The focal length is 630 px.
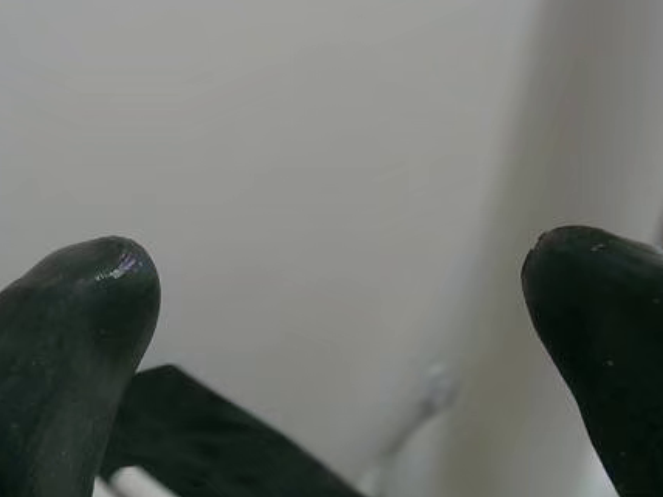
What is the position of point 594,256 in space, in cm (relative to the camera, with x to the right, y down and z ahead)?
(3.6, 0.1, 8.7)

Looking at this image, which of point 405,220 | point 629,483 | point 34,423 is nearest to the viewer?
point 34,423

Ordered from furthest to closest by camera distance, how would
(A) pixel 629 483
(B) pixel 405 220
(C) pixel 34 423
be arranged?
(B) pixel 405 220 → (A) pixel 629 483 → (C) pixel 34 423

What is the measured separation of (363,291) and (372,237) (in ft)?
0.264

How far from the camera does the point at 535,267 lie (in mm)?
100

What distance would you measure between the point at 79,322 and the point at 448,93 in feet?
2.721

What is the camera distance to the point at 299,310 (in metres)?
0.802

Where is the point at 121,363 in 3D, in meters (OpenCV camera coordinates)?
(-0.029, 0.016, 0.085)

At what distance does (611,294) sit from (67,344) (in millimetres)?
66

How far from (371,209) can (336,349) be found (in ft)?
0.669

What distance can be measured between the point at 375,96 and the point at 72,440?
74.1 cm

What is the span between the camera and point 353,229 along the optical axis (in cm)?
82.0

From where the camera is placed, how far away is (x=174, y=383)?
682 millimetres

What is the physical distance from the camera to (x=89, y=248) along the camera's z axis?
0.287 feet

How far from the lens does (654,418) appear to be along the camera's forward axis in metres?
0.075

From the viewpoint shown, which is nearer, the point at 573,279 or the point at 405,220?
the point at 573,279

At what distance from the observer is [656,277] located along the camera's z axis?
0.253 feet

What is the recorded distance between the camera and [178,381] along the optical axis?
686mm

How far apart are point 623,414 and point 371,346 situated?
34.09 inches

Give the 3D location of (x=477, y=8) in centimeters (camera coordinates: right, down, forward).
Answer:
(19.6, -32.0, 84.2)

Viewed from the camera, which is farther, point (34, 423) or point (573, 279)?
point (573, 279)

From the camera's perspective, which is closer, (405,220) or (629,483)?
(629,483)

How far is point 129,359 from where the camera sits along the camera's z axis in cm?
8.9
